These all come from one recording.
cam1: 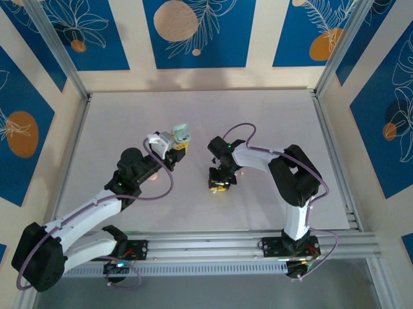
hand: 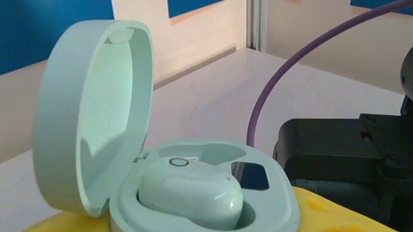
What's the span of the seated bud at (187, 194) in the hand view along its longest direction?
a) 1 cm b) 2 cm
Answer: b
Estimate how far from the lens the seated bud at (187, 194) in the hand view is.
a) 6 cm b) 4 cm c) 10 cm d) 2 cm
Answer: a
